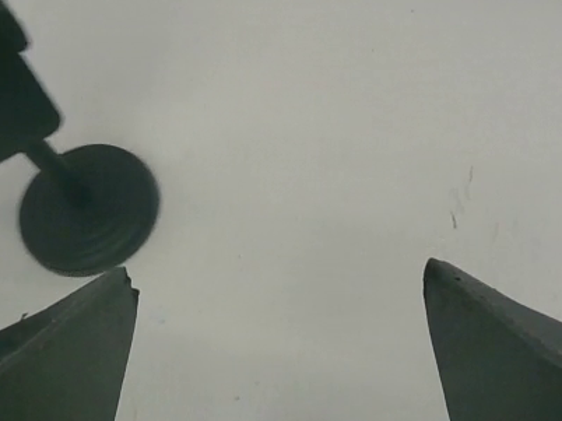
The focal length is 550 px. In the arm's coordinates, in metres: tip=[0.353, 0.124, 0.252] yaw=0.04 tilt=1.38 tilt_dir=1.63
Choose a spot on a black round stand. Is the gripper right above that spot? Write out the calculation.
Black round stand: pixel (88, 214)
Spot straight below the gripper: (321, 409)
Error right in the image ≈ -0.174 m
Error up in the image ≈ 0.144 m
Image right, in the arm's axes = (cos(yaw), sin(yaw)) = (cos(0.04), sin(0.04)) = (0.999, 0.040)
Image up, in the arm's axes = (-sin(yaw), cos(yaw)) = (-0.040, 0.999)
Move = error right × image right + error up × image up = -0.174 × (0.999, 0.040) + 0.144 × (-0.040, 0.999) = (-0.180, 0.137) m
Target = tip + move = (0.353, 0.124) + (-0.180, 0.137) = (0.173, 0.261) m
Distance to move = √((-0.180)² + 0.137²) = 0.226 m
Lined up (within 0.02 m)? 0.226 ≥ 0.02, so no
